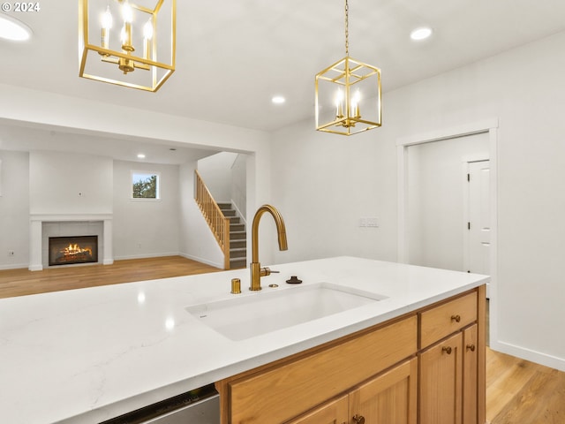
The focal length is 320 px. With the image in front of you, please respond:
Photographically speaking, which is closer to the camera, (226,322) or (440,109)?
(226,322)

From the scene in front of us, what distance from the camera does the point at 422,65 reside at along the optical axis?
3.00 meters

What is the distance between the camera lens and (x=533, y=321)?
8.49 feet

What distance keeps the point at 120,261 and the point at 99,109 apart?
5262 mm

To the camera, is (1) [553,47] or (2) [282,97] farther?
(2) [282,97]

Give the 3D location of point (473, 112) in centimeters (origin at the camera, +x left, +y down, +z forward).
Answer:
(-175, -91, 293)

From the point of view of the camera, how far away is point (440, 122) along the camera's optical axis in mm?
3172

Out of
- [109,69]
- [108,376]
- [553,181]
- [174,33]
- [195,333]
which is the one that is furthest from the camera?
[109,69]

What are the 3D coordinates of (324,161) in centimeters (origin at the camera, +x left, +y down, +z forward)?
(-58, -70, 442)

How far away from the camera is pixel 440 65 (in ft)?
9.84

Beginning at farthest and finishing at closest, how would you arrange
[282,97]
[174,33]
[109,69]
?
[282,97] > [109,69] > [174,33]

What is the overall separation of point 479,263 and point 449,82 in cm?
269

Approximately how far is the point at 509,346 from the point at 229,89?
366 cm

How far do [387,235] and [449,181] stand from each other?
1890 mm

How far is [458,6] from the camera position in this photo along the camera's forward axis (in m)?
2.14

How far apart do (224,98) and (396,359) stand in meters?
3.49

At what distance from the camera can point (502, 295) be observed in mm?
2756

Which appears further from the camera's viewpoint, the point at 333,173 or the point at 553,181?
the point at 333,173

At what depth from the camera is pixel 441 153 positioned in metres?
4.81

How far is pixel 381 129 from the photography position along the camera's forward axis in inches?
146

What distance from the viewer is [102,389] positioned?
0.61 metres

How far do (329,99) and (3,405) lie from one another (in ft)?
13.1

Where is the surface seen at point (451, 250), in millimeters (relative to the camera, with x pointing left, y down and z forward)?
(-2515, 571, 4770)
